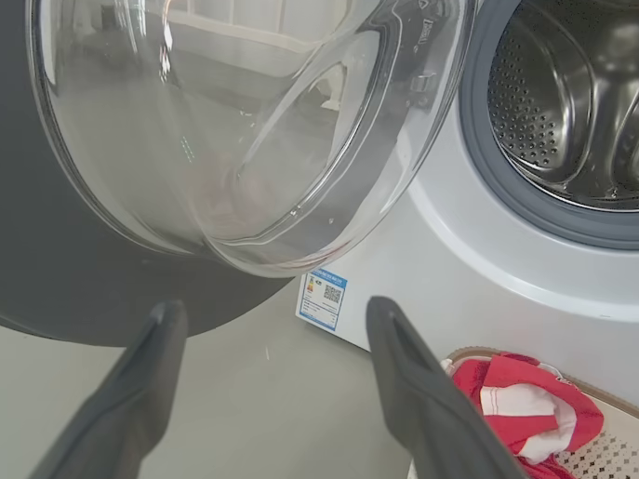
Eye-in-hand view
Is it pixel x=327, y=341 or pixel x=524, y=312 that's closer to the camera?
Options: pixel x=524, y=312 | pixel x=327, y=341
pixel x=524, y=312
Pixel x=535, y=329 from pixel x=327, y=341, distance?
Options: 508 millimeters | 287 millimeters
287 millimeters
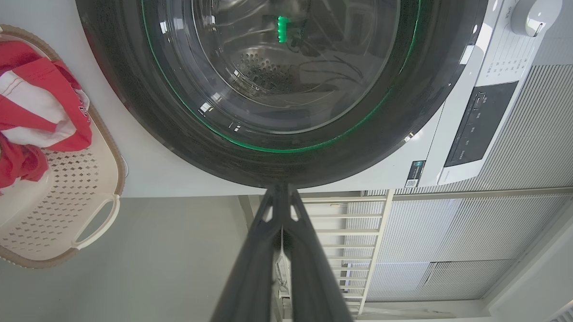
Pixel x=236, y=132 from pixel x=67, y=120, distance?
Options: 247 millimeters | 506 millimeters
247 millimeters
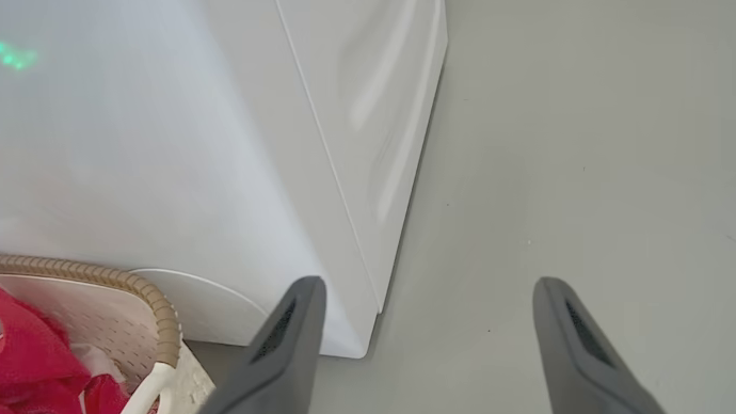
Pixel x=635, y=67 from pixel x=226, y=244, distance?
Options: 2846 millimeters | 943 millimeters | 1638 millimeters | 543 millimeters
543 millimeters
